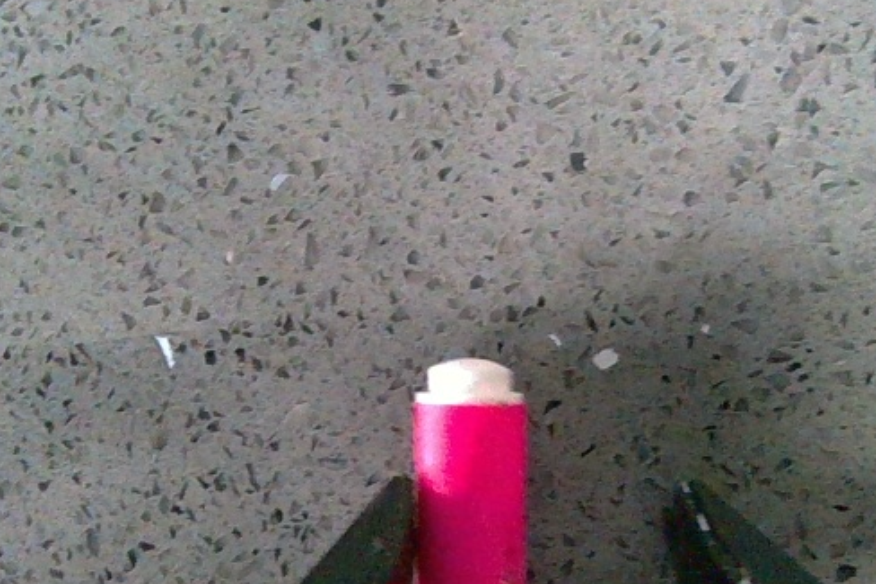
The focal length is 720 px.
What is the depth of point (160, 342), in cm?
11.6
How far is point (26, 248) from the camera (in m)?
0.122
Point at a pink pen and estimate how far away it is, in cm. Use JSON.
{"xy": [469, 453], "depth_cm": 9.1}
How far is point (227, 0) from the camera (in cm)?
11.8
